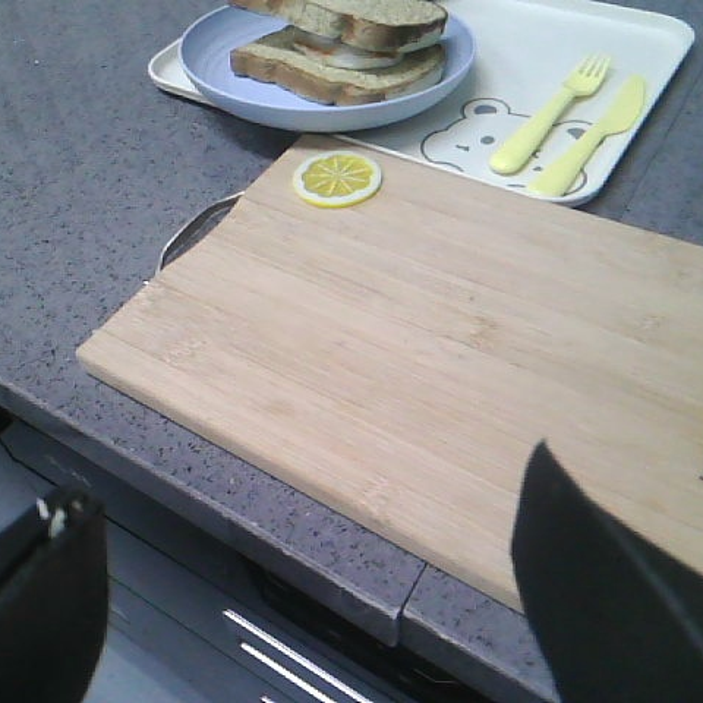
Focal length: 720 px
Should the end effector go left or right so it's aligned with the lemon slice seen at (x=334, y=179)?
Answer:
For the lemon slice seen at (x=334, y=179), it's right.
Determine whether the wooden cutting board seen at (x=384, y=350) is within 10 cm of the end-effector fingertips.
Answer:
No.
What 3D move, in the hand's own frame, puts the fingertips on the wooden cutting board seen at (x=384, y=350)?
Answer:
Move the gripper 4.5 cm right, 7.1 cm down and 25.6 cm forward.
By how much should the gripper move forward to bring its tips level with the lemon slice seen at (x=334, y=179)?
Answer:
Still 38.2 cm.
